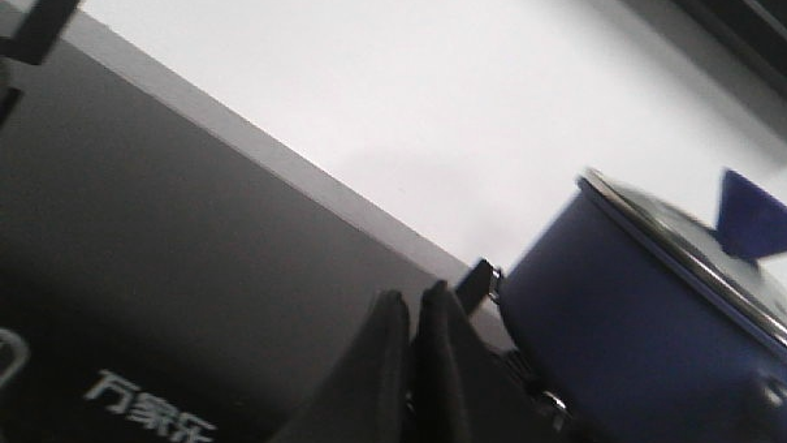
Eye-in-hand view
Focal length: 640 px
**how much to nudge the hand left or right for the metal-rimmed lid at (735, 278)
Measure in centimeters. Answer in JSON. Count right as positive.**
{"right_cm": 14.0}

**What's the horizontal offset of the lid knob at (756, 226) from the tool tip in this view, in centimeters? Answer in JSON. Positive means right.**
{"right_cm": 17.1}

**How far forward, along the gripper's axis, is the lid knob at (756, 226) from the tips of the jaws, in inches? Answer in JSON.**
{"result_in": 7.4}

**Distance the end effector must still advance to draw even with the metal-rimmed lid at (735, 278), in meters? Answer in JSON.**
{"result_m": 0.143}

